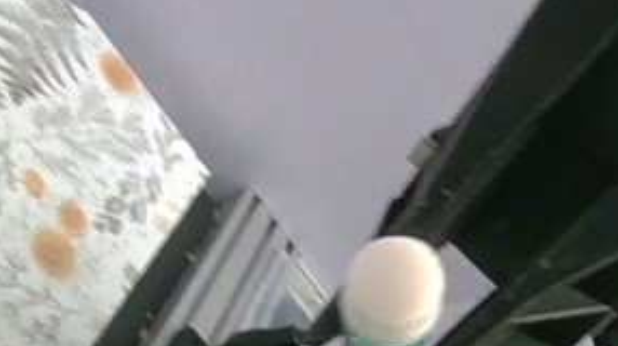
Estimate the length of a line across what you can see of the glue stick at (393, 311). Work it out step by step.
Physical span ~ 1.9 cm
Edge pixels: (339, 298), (436, 322)
Apparent span = sqrt((436 - 339)**2 + (322 - 298)**2) = 100 px
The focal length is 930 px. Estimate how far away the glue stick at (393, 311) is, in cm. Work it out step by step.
Depth = focal length * physical span / apparent span = 930 * 1.9 / 100 = 17.7 cm
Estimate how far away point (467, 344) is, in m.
0.22
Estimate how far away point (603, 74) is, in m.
0.24
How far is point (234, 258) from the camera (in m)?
0.86
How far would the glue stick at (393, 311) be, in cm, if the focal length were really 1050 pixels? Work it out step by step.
Depth = focal length * physical span / apparent span = 1050 * 1.9 / 100 = 19.9 cm
